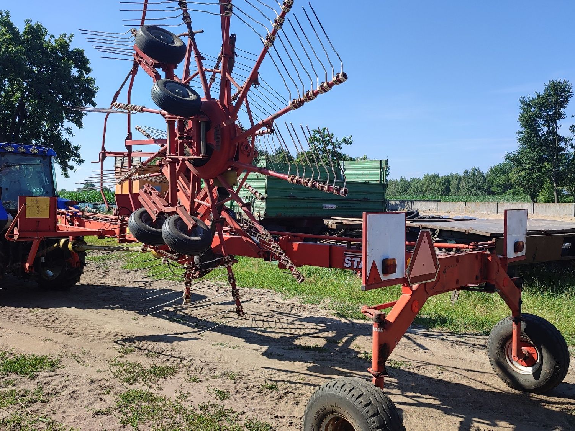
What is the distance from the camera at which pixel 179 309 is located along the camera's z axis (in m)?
7.67

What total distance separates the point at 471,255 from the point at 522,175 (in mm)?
52561

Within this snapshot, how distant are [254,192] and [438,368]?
2.85 meters

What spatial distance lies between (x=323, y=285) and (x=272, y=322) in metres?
2.39

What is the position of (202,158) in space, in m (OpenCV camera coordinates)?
(-0.94, -0.63, 5.26)

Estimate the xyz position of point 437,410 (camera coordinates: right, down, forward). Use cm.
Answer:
(131, 171, 410)

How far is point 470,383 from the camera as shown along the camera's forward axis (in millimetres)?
4720

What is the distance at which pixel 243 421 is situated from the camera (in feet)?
12.7

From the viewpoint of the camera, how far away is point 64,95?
26.6 meters

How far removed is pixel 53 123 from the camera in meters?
26.2

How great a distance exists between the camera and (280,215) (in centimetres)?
1301

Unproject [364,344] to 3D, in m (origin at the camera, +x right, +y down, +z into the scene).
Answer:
(0.97, 1.63, 5.93)

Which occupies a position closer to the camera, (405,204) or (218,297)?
(218,297)

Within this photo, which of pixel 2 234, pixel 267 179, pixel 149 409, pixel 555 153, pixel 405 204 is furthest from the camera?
pixel 555 153

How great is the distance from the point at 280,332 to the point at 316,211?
777 centimetres

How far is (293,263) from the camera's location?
4895 millimetres

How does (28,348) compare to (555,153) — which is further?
(555,153)

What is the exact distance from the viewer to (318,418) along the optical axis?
128 inches

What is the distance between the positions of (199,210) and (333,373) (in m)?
2.35

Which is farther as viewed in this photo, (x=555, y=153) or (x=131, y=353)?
(x=555, y=153)

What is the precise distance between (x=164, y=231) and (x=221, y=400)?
1741 mm

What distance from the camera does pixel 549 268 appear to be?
1003 centimetres

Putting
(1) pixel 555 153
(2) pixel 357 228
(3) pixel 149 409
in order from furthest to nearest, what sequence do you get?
(1) pixel 555 153 → (2) pixel 357 228 → (3) pixel 149 409
